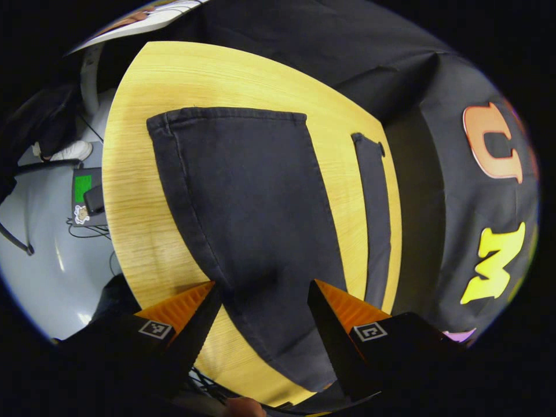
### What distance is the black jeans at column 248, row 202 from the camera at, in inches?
5.8

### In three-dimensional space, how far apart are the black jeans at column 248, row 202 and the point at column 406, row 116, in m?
0.630

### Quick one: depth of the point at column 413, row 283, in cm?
51.6

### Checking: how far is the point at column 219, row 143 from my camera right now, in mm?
132

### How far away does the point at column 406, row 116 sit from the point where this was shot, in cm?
42.0

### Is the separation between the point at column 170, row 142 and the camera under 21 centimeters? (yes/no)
Yes.

